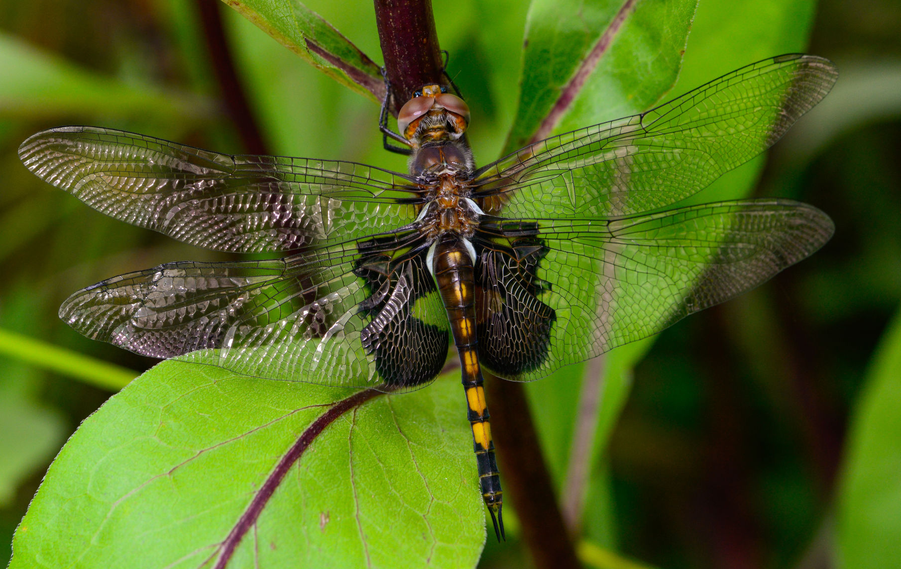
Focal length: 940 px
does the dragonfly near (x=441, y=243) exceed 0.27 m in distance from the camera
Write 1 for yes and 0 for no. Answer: 0
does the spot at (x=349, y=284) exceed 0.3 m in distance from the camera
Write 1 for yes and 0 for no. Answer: 0
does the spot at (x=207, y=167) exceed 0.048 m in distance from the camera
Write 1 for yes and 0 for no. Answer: 1
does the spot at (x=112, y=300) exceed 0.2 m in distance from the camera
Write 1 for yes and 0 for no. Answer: 0
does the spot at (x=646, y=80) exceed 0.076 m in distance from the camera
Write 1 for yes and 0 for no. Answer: 1
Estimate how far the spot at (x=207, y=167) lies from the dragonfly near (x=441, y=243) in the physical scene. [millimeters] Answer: approx. 30 mm
